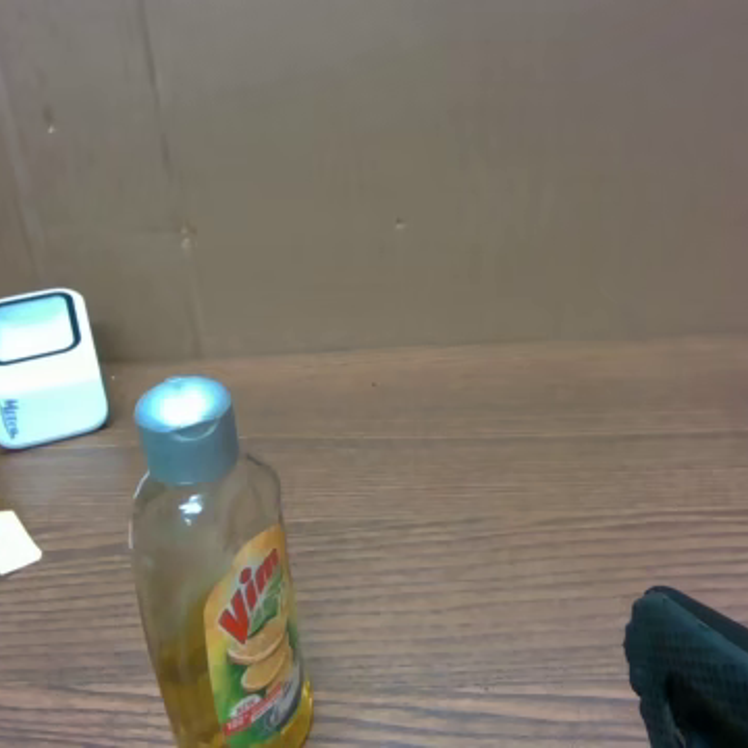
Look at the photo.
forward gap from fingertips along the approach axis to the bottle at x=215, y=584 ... 104 millimetres
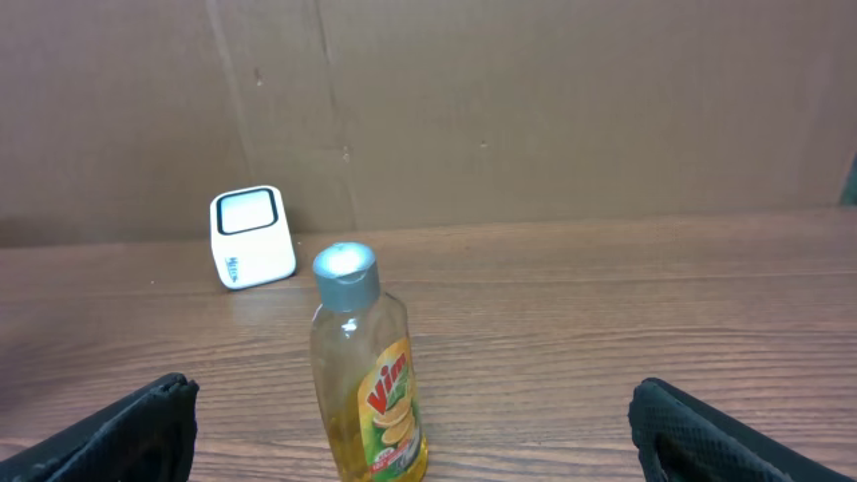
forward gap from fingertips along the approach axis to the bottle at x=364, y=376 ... 104 millimetres
